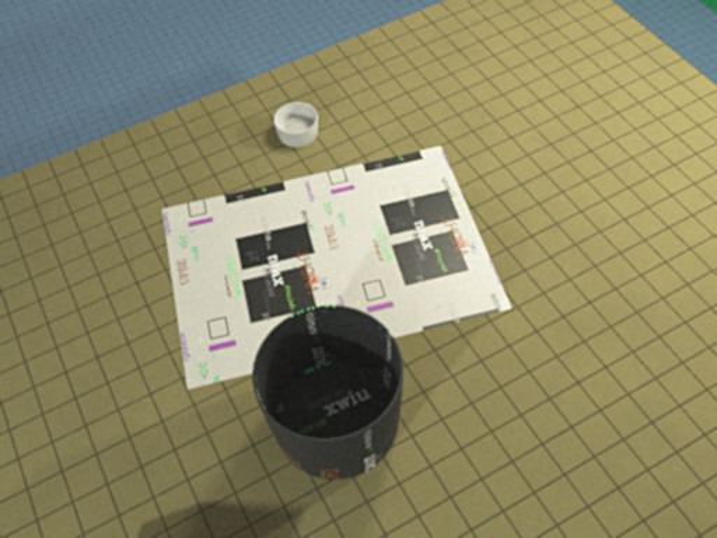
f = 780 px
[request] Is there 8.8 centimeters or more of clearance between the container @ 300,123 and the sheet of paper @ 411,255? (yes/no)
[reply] No
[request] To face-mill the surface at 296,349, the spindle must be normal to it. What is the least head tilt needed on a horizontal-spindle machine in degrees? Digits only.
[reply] 3
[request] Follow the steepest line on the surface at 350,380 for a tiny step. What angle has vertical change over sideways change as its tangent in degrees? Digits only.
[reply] 0
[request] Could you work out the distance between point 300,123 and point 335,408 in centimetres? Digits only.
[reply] 34.2
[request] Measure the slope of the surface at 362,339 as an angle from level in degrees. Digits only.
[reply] 87
